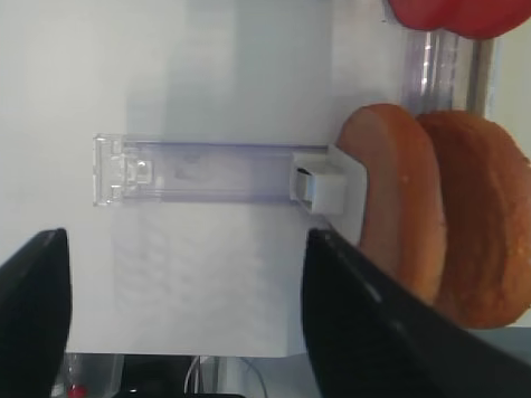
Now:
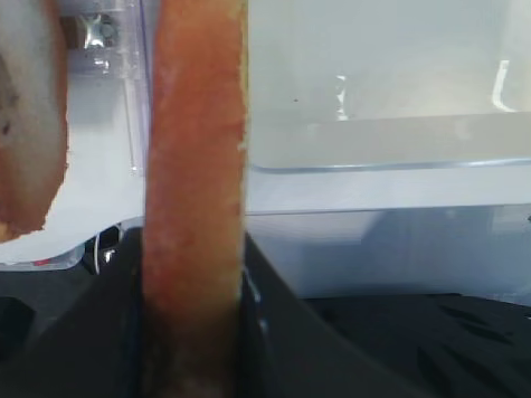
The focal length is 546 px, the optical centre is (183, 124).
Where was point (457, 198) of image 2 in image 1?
out of view
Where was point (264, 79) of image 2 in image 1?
hidden
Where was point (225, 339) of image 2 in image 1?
on the gripper
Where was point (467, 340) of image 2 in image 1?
out of view
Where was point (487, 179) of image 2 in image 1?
out of view
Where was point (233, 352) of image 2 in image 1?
on the gripper
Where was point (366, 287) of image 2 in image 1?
out of view
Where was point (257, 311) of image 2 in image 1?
on the gripper
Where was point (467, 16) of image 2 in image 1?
out of view
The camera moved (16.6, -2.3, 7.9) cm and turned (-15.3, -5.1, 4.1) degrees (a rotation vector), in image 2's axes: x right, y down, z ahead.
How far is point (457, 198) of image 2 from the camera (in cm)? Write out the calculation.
In image 1: out of view, so can't triangulate
Depth ≈ 24.5 cm
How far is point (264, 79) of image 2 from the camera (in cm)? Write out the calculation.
In image 1: hidden, so can't triangulate
Depth ≈ 22.0 cm
